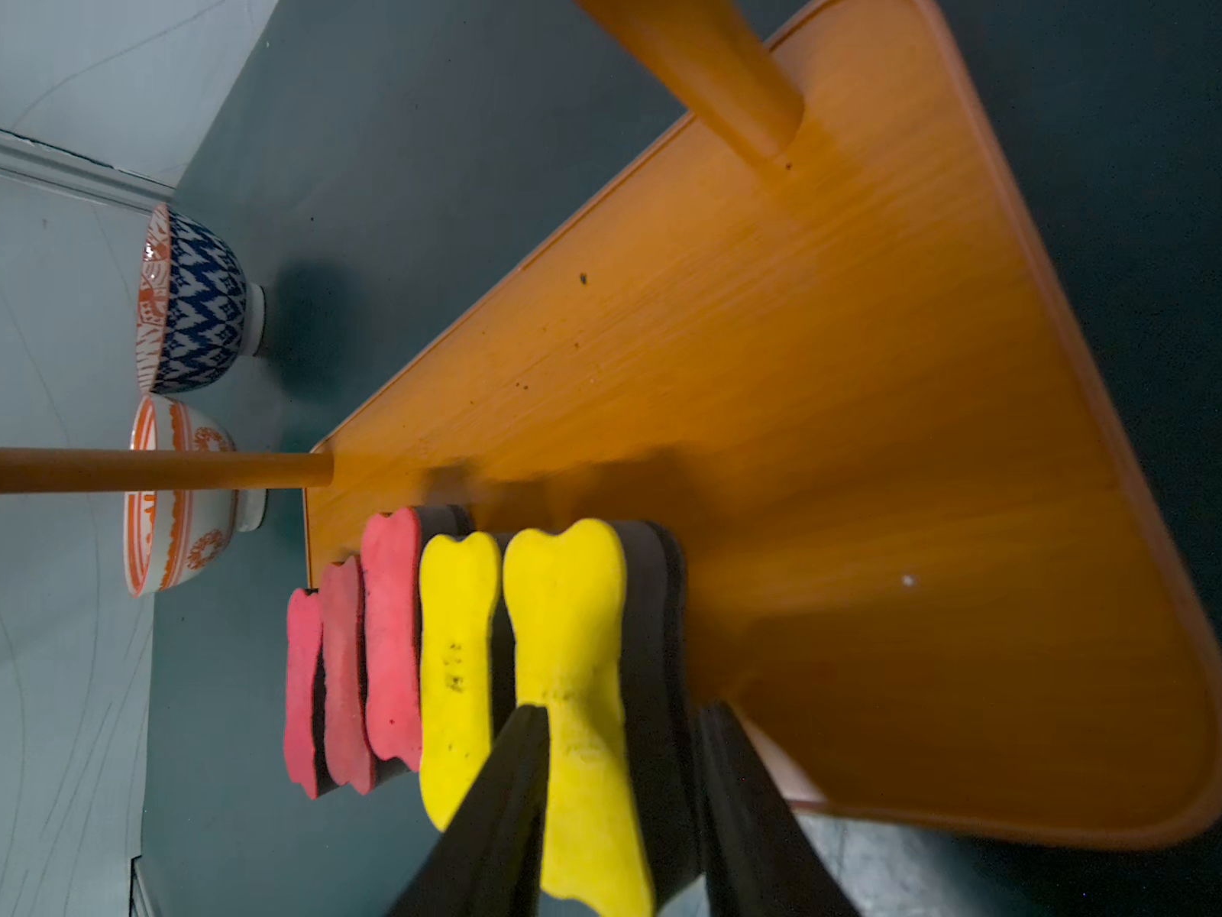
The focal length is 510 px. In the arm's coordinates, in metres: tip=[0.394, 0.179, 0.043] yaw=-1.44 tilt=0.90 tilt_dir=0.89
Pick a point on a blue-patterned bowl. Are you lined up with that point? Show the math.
Blue-patterned bowl: pixel (202, 313)
Where the gripper would land if lowered vertically: (625, 749)
Error right in the image ≈ -0.312 m
Error up in the image ≈ 0.155 m
Image right, in the arm's axes = (cos(yaw), sin(yaw)) = (cos(-1.44), sin(-1.44)) = (0.130, -0.991)
Image up, in the arm's axes = (-sin(yaw), cos(yaw)) = (0.991, 0.130)
Move = error right · image right + error up · image up = -0.312 · (0.130, -0.991) + 0.155 · (0.991, 0.130) = (0.113, 0.329) m
Target = tip + move = (0.394, 0.179) + (0.113, 0.329) = (0.507, 0.508) m
Length of the move = √(0.113² + 0.329²) = 0.348 m
Lined up (within 0.02 m)? 0.348 ≥ 0.02, so no
